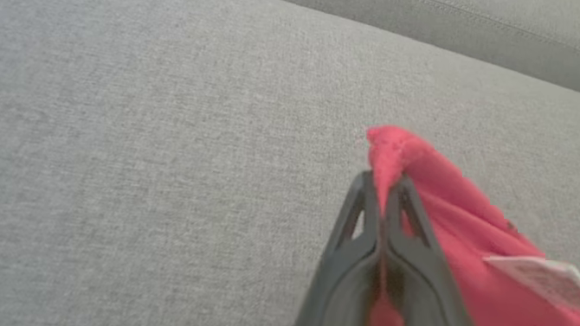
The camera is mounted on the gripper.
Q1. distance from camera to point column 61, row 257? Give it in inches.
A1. 6.0 inches

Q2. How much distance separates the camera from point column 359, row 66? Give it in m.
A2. 0.255 meters

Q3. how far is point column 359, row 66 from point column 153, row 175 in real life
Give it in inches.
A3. 5.4 inches

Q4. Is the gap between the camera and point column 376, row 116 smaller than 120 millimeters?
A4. no

